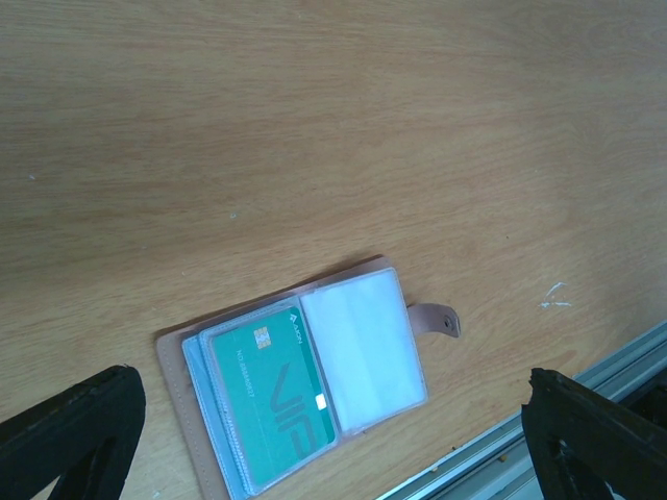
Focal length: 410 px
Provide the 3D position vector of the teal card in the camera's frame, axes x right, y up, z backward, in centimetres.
(-2.9, -9.0, -23.0)

